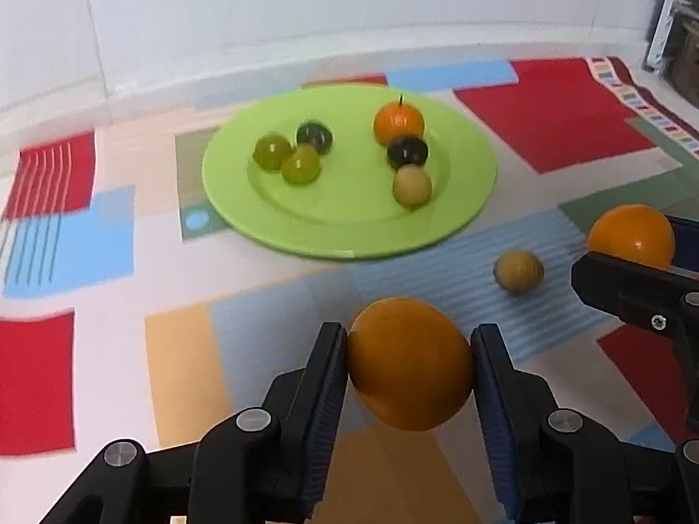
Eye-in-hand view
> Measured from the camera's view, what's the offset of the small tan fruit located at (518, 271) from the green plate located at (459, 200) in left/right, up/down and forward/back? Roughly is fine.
right by 3 cm, then down by 4 cm, then back by 5 cm
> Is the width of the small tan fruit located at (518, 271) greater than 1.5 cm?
yes
